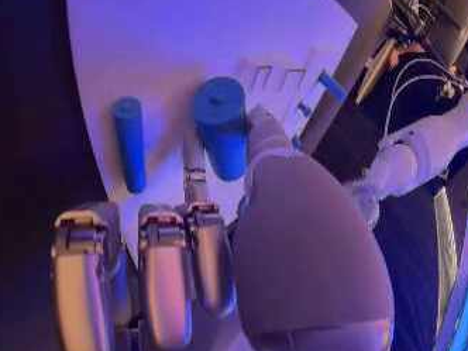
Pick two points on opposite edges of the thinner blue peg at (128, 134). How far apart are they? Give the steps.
True size ≈ 4.8 cm
Endpoints: (126, 97), (133, 193)
Size in the image = √((133 − 126)² + (193 − 97)²) = 96 px
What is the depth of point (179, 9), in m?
0.08
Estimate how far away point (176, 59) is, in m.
0.10
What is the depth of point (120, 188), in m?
0.12
